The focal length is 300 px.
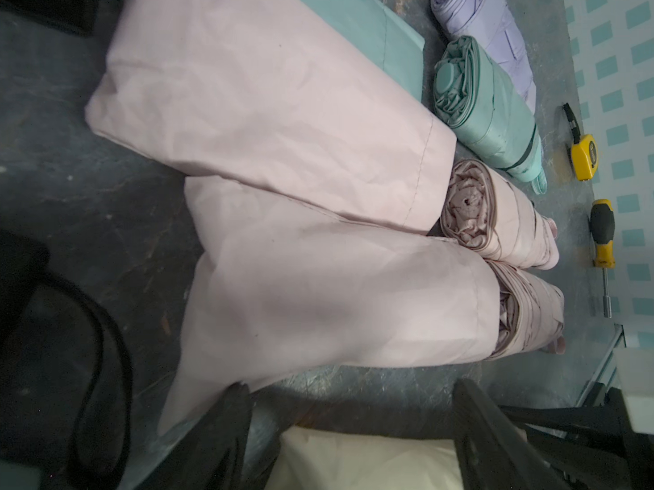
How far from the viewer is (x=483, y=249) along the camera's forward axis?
7.59 inches

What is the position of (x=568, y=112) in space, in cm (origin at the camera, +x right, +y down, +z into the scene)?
(38.2, -19.7, 43.8)

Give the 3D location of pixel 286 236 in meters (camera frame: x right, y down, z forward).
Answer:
(-0.014, -0.003, 0.107)

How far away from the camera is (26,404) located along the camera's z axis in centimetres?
9.6

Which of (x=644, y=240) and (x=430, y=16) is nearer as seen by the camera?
(x=430, y=16)

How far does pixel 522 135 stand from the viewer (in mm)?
246

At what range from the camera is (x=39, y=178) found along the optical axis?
100mm

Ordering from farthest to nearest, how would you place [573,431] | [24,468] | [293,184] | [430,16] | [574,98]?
[574,98] > [430,16] > [573,431] > [293,184] > [24,468]

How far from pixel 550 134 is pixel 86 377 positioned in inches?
20.71

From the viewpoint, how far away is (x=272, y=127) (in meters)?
0.129

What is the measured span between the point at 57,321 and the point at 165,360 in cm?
3.4

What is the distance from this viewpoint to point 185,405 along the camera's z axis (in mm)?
92

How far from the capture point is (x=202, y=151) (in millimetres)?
115

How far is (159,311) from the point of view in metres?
0.116

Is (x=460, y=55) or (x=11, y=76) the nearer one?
(x=11, y=76)

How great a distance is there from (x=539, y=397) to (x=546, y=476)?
1.034 ft

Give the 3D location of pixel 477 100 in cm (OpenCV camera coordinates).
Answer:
(10.6, -9.6, 20.0)

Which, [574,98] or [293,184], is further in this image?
[574,98]

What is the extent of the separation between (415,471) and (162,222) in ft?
0.446

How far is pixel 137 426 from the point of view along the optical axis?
0.110 metres

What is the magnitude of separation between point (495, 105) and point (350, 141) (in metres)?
0.141

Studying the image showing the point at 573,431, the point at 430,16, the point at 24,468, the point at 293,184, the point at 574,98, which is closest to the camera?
the point at 24,468

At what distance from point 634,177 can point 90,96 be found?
0.750 meters
